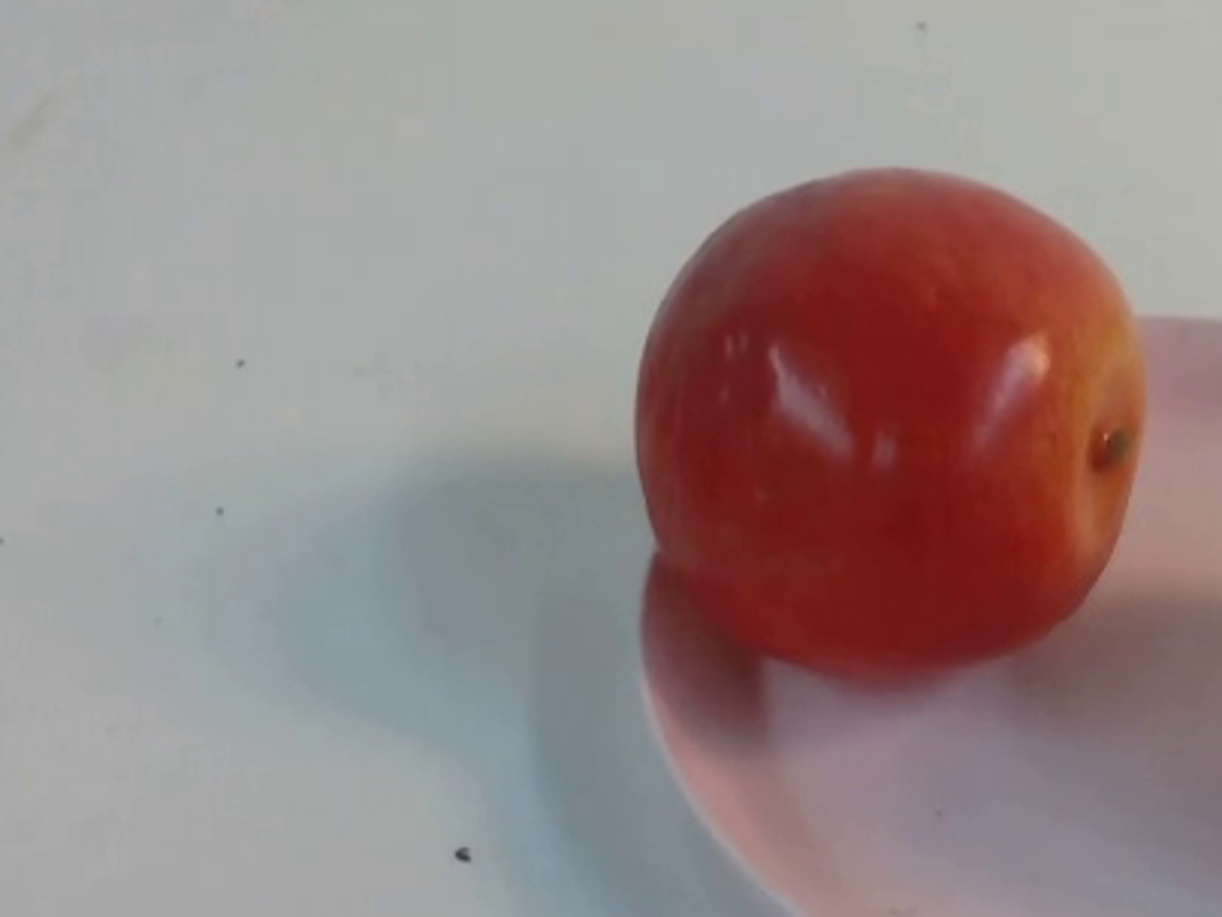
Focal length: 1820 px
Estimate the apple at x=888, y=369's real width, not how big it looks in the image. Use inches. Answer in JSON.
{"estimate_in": 3.1}
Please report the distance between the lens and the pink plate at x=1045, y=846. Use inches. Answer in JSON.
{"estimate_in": 10.9}
